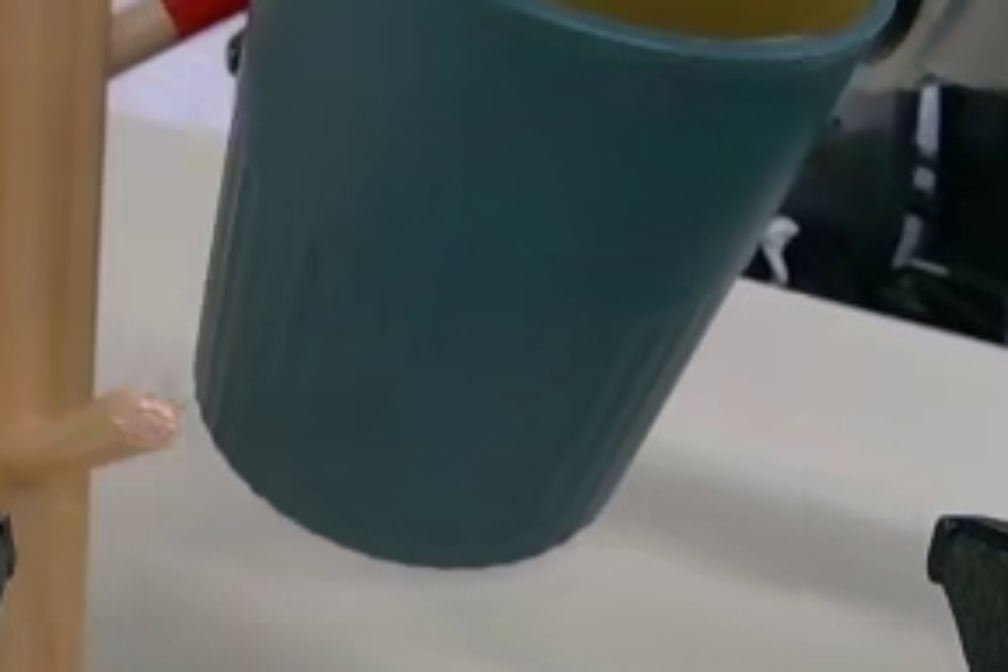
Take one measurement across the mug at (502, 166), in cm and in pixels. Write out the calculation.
Real size: about 8.2 cm
Edges: (233, 126), (776, 207)
Size in pixels = sqrt((776 - 233)^2 + (207 - 126)^2) = 549 px
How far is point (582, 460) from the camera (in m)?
0.23
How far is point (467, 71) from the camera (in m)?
0.17
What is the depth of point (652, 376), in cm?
22.1
